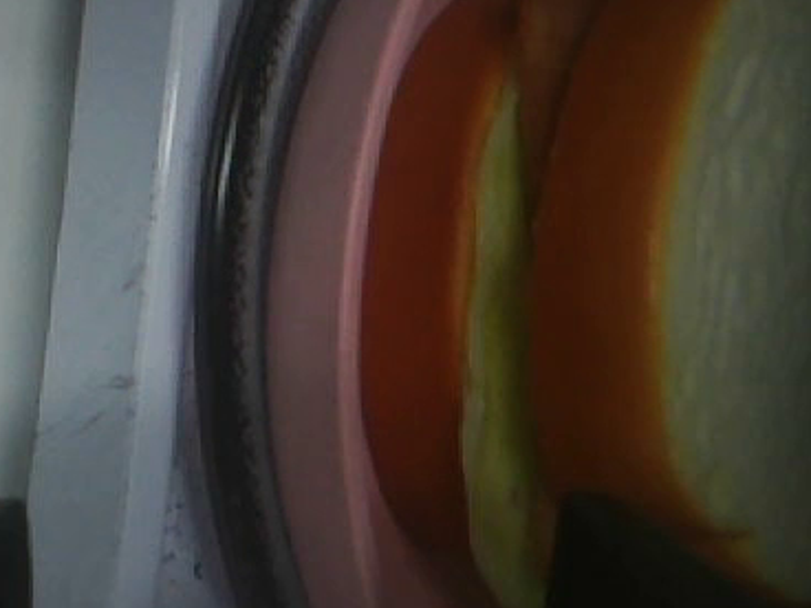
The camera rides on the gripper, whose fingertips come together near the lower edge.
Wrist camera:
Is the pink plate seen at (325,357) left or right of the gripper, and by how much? right: 0.2 in
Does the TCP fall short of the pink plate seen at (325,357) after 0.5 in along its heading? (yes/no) yes
